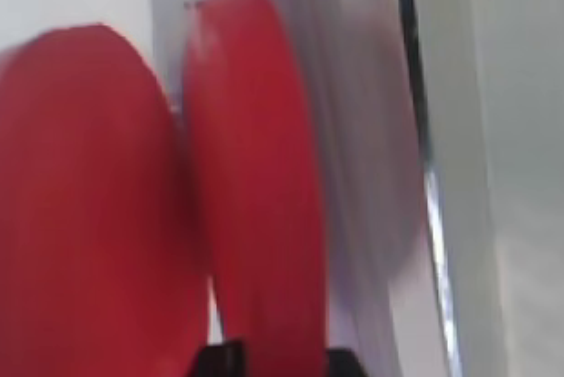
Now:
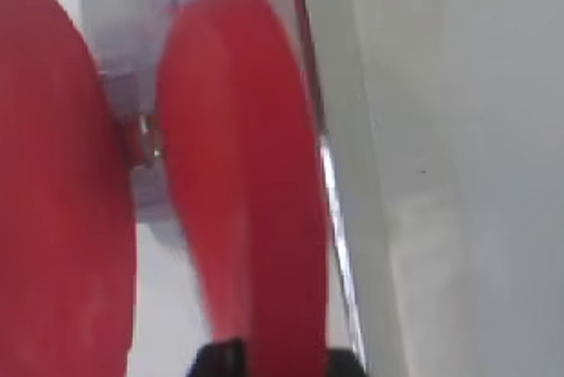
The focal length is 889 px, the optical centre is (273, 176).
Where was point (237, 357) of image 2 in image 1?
on the gripper
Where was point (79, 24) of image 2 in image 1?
[149, 57]
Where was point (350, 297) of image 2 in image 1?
[453, 369]
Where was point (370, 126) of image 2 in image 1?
[486, 180]
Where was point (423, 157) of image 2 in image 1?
[548, 218]
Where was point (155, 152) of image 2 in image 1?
hidden
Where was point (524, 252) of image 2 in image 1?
out of view
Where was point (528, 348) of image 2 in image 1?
out of view
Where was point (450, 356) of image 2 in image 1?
out of view
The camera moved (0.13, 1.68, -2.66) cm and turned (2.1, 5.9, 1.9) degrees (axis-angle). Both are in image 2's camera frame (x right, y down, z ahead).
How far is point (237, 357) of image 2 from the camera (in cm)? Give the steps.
Same point in image 1: it moves with the camera, so can't triangulate
Estimated depth: about 11.2 cm
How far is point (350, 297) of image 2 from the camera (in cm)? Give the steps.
Same point in image 1: (453, 369)
Lens distortion: small
Corrected for the turn = (453, 369) rotated by (-2.1, -5.9, -1.9) degrees = (367, 396)
Shift in y = 396 - 297 = 99 px
Pixels from centre = 396 - 176 = 220 px
Depth = (focal length * move down - pixels from centre * move ahead) / shift = (889 * 1.68 - 220 * (-2.66)) / 99 = (1493.52 - (-585.2)) / 99 = 2078.72 / 99 = 21.0 cm
